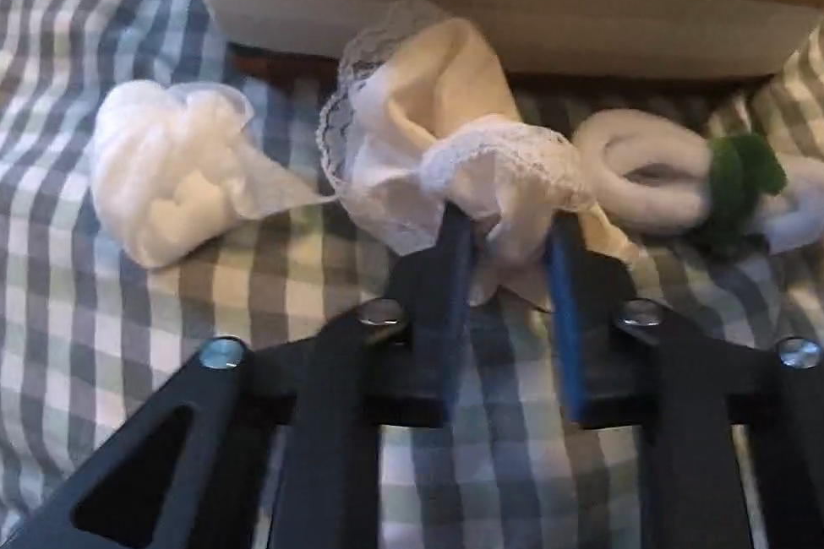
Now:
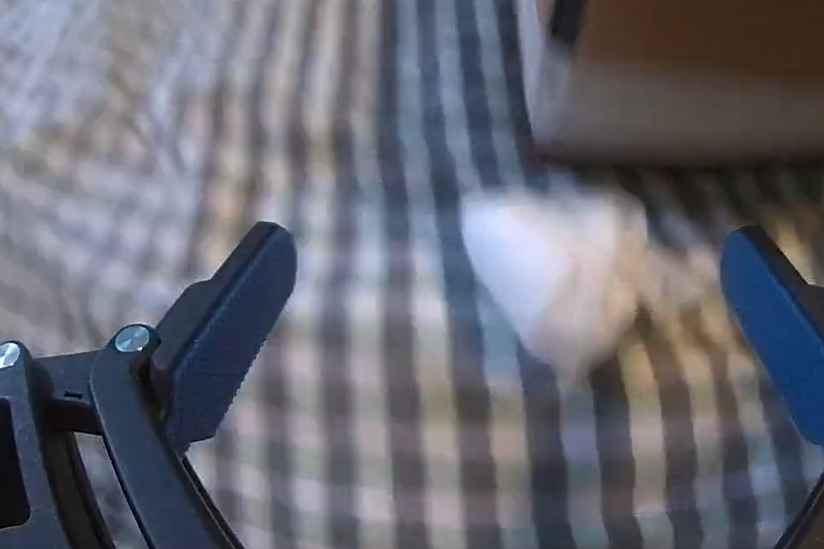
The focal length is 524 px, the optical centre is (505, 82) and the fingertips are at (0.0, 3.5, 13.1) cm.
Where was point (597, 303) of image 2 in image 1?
[149, 183]
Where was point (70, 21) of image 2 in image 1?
out of view
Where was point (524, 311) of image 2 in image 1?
[94, 187]
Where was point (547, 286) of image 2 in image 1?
[104, 161]
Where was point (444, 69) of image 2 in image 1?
out of view
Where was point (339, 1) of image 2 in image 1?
out of view
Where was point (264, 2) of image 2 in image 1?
out of view
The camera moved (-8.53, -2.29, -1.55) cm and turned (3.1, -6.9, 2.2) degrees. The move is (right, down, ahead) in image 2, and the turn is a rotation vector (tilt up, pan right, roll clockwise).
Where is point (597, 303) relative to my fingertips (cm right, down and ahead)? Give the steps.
In image 1: (149, 183)
Lens distortion: too large to triangulate
Depth by eye ≈ 11.8 cm
Right of the camera ≈ 2.3 cm
Down from the camera ≈ 5.4 cm
Offset = (right, down, depth) - fingertips = (2.3, 5.4, 11.8) - (0.0, 3.5, 13.1) = (2.3, 1.9, -1.3) cm
If I closed now, would that point be between the fingertips? maybe
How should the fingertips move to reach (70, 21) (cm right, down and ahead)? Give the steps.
In image 1: out of view, so can't triangulate
Depth by eye ≈ 20.4 cm
Right of the camera ≈ -23.1 cm
Down from the camera ≈ -3.3 cm
Offset = (right, down, depth) - fingertips = (-23.1, -3.3, 20.4) - (0.0, 3.5, 13.1) = (-23.1, -6.8, 7.3) cm
If I closed now, would that point be between the fingertips? no
